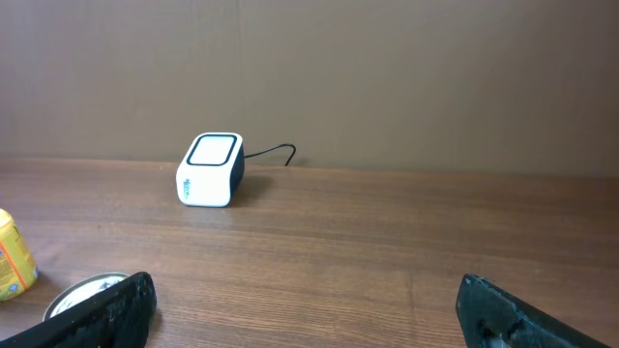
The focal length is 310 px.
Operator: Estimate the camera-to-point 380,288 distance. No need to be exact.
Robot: The camera is 34 centimeters from point 380,288.
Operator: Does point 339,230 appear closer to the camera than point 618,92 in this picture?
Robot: yep
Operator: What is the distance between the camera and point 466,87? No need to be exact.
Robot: Estimated at 56 centimeters.
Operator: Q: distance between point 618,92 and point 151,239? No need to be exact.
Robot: The distance is about 78 centimeters.
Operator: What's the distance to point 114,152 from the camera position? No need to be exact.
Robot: Its depth is about 71 centimeters.
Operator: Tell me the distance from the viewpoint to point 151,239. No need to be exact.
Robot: Looks like 43 centimeters.
